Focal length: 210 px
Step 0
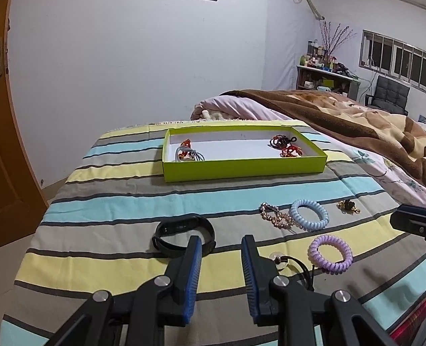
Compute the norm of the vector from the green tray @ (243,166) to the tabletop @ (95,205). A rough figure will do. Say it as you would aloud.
Two hundred twenty-two millimetres.
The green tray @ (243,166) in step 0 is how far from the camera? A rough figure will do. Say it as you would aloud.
Three hundred five millimetres.
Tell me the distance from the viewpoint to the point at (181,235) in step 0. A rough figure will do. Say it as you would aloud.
Two hundred twenty millimetres.
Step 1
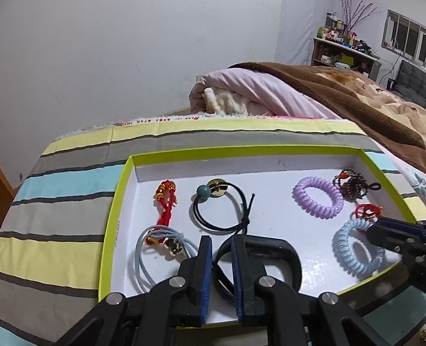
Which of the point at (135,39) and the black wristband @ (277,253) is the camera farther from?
The point at (135,39).
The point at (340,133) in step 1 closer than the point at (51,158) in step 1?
Nope.
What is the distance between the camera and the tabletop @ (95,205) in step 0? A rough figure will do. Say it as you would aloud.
Two hundred fifty-four millimetres.
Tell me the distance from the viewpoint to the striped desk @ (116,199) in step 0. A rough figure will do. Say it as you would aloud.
Two hundred sixty-seven millimetres.
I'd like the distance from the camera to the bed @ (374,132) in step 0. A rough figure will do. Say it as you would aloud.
Six hundred forty-two millimetres.
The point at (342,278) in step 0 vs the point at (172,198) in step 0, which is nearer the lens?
The point at (342,278) in step 0.
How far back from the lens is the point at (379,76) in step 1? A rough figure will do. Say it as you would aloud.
One thousand four hundred eighty-three millimetres.
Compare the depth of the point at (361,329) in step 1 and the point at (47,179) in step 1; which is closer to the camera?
The point at (361,329) in step 1.
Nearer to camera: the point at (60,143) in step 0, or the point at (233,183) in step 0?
The point at (233,183) in step 0.
